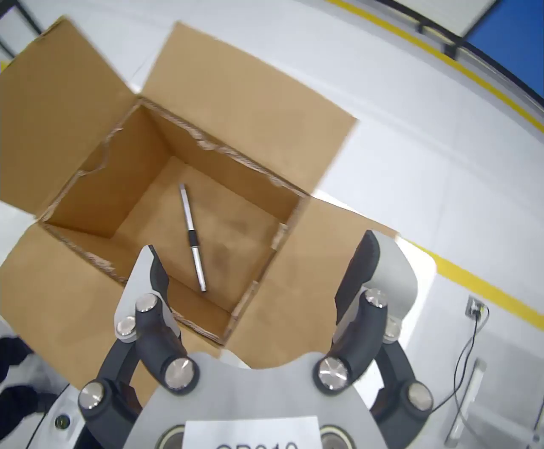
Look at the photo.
1. For the log: distance between the spot at pixel x=472, y=88 and the open box near x=250, y=106 in m?
2.196 m
2. Which would the camera see as farther away: the open box near x=250, y=106 or the spot at pixel x=205, y=383?
the open box near x=250, y=106
3. Is the spot at pixel x=363, y=333 at a shallower depth than the spot at pixel x=253, y=58?
yes
4. is the camera less than 0.55 m away from the spot at pixel x=78, y=283
yes
5. Please tell me the depth of the spot at pixel x=426, y=217 as seen from the camera. (in m)
1.154 m
